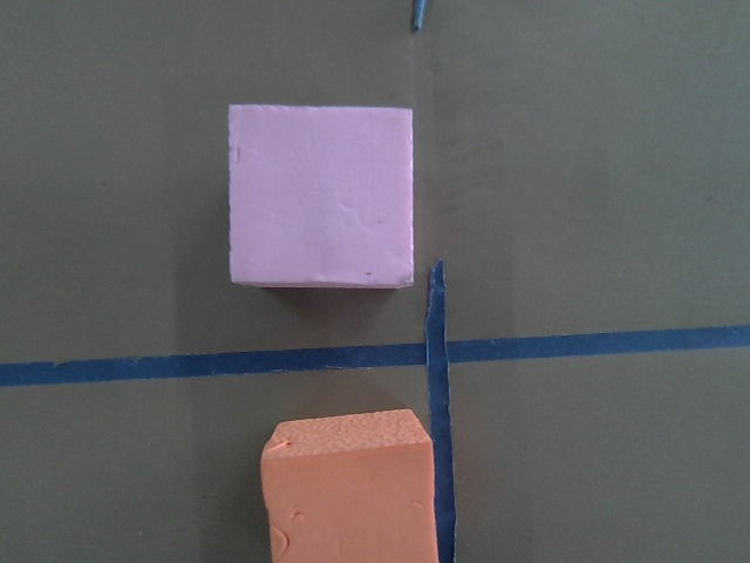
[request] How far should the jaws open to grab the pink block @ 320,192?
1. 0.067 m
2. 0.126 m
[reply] 1
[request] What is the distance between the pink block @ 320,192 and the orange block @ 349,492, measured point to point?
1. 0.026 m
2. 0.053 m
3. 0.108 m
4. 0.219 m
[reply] 3
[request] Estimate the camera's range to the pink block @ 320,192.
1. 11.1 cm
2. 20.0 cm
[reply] 2
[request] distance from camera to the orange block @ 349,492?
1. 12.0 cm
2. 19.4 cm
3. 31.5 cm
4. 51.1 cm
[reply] 2
